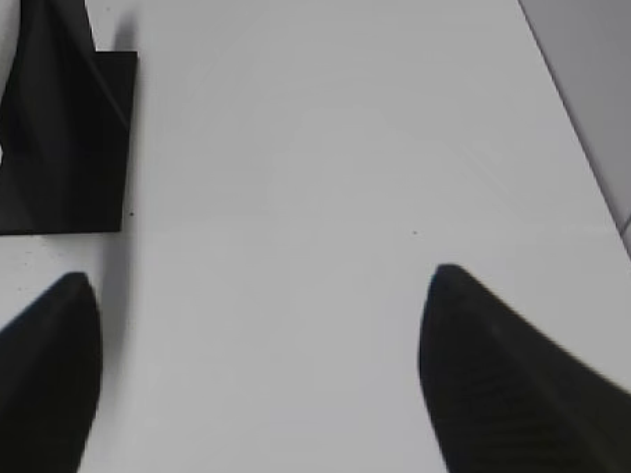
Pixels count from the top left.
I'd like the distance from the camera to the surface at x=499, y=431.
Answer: 3.6 inches
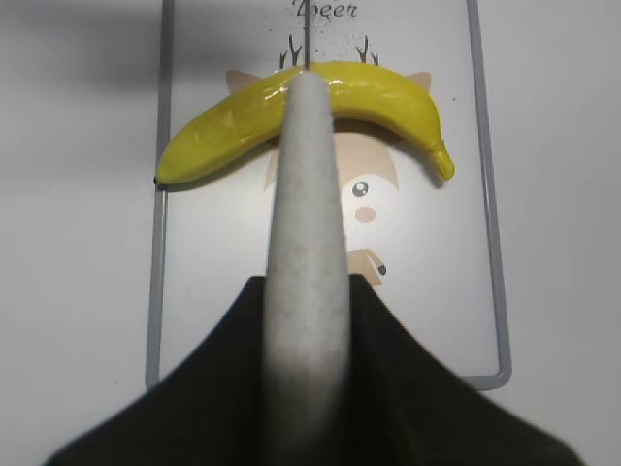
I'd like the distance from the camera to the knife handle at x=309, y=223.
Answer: 3.9 inches
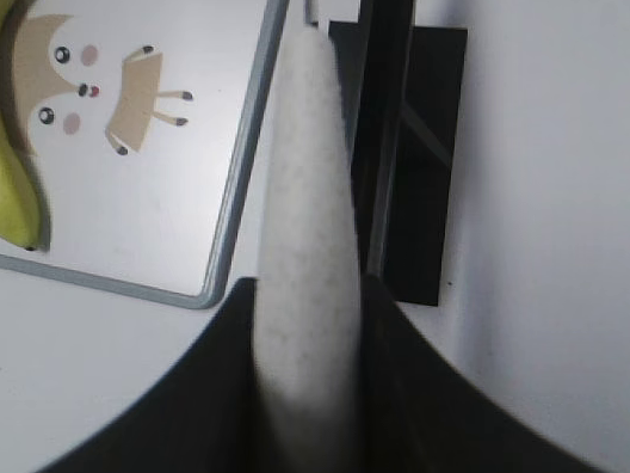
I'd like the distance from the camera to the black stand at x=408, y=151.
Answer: 10.4 inches
